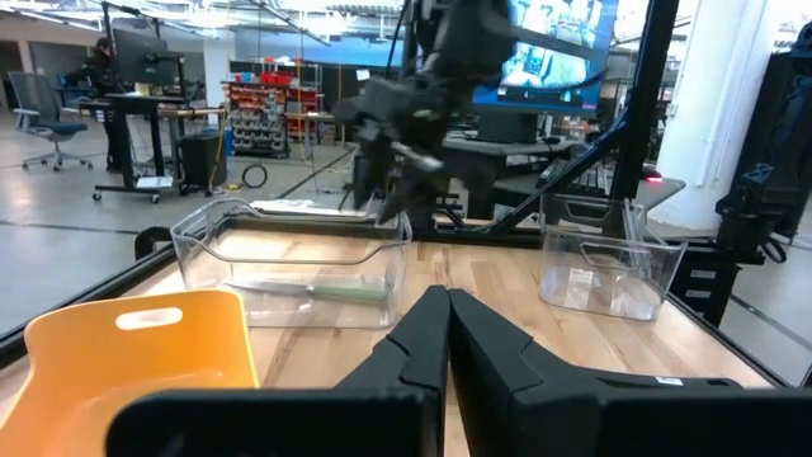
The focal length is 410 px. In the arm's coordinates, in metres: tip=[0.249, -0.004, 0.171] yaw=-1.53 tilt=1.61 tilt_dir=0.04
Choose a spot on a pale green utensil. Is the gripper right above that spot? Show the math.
Pale green utensil: at (333, 291)
Going straight down, the gripper lands: below the picture
Offset right in the picture ~ -0.082 m
Offset up in the picture ~ 0.294 m
Picture right, in the arm's axes = (cos(yaw), sin(yaw)) = (cos(-1.53), sin(-1.53)) = (0.041, -0.999)
Picture up, in the arm's axes = (-sin(yaw), cos(yaw)) = (0.999, 0.041)
Move = offset right * picture right + offset up * picture up = -0.082 * (0.041, -0.999) + 0.294 * (0.999, 0.041) = (0.290, 0.094) m
Target = tip + move = (0.249, -0.004) + (0.290, 0.094) = (0.539, 0.090) m
Length of the move = sqrt(0.290**2 + 0.094**2) = 0.305 m
Lined up (within 0.02 m)? 0.305 >= 0.02, so no
